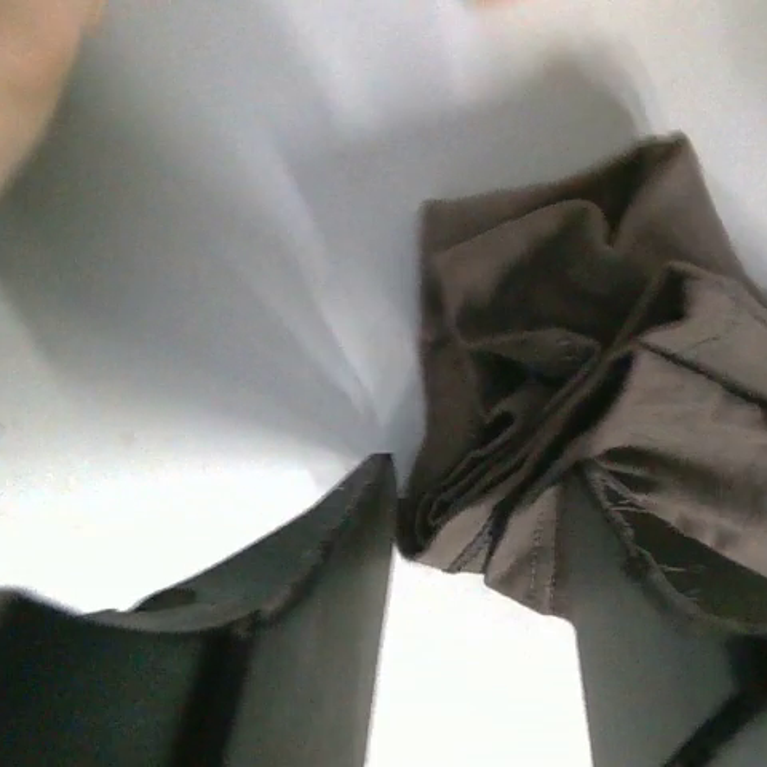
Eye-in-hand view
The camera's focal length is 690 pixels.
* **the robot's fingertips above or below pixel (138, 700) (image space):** Above.
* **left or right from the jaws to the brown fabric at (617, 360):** Right.
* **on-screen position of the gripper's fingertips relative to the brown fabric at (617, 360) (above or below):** Below.
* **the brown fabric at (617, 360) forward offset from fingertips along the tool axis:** 1.8 cm.
